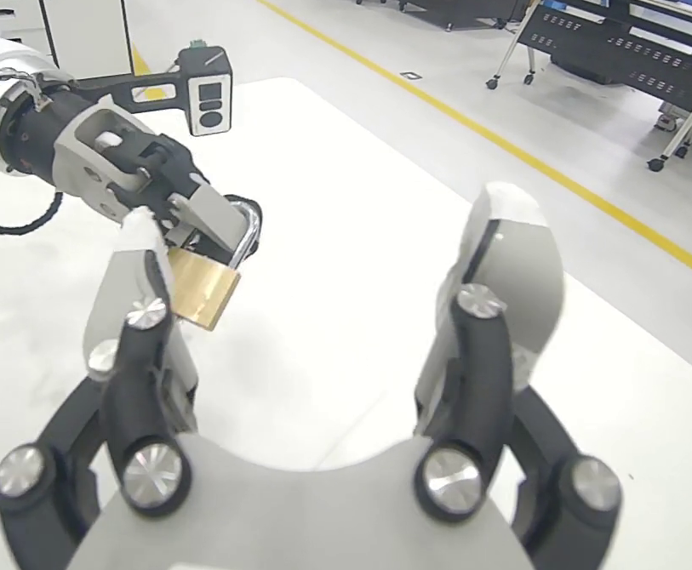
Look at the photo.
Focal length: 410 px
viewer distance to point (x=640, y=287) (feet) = 5
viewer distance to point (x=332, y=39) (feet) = 10
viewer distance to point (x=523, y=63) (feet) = 11
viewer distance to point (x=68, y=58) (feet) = 6
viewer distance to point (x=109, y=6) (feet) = 6
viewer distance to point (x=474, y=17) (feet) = 13
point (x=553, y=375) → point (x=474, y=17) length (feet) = 16
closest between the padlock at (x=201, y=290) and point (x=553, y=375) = padlock at (x=201, y=290)
